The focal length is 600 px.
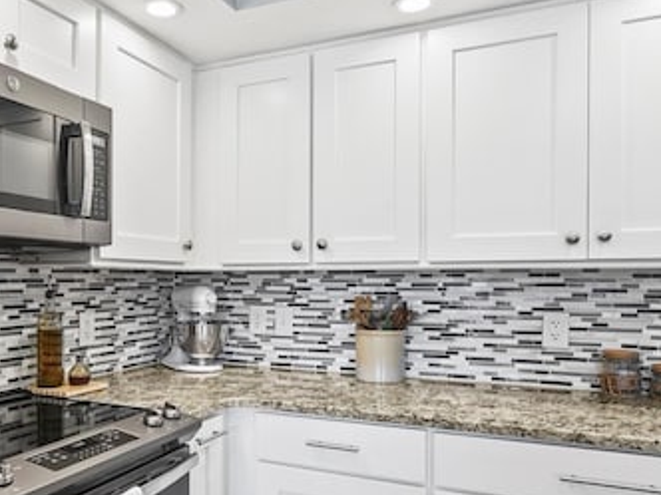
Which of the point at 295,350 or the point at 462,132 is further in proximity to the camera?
the point at 295,350

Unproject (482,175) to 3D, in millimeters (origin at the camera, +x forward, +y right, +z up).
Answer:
(2034, 474, 226)

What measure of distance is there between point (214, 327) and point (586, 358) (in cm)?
134

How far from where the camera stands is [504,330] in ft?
7.40

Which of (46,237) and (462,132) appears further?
(462,132)

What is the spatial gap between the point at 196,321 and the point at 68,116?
1.03 m

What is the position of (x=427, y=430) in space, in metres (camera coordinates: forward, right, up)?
(1.71, 0.26, -0.52)

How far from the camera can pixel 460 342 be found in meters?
2.29

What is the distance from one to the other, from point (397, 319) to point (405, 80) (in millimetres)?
841

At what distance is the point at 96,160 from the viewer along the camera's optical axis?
168 centimetres

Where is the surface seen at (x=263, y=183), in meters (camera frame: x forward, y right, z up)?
(2.27, -0.26, 0.24)

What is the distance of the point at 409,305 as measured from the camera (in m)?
2.35

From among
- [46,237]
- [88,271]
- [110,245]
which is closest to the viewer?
[46,237]

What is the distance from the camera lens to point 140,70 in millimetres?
2014

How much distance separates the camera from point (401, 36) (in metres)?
2.14

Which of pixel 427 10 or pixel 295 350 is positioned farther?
pixel 295 350

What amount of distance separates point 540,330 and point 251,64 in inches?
56.7

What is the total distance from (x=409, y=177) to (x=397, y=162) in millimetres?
72

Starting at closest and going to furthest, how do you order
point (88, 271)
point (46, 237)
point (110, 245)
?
point (46, 237) → point (110, 245) → point (88, 271)

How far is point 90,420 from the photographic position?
59.8 inches

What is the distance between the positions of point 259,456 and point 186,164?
112 cm

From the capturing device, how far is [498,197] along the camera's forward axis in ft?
6.62

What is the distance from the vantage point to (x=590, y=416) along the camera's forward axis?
1.75 metres
